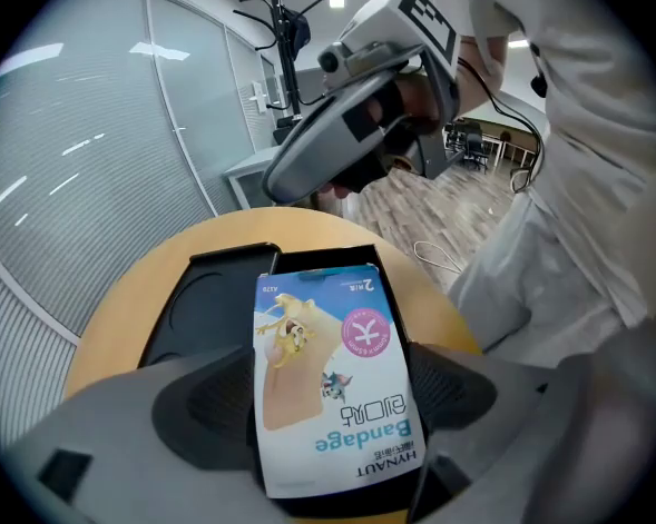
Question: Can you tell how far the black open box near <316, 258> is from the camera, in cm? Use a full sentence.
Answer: As far as I can tell, the black open box near <316, 258> is 21.0 cm from the camera.

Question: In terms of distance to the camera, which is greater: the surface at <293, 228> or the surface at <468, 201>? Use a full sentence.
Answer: Comparing the surface at <468, 201> and the surface at <293, 228>, the more distant object is the surface at <468, 201>.

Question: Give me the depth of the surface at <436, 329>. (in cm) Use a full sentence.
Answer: The range from the camera to the surface at <436, 329> is 16.7 cm.

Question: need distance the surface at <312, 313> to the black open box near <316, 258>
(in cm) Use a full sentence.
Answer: Taking depth into account, the surface at <312, 313> and the black open box near <316, 258> are 12.2 cm apart.

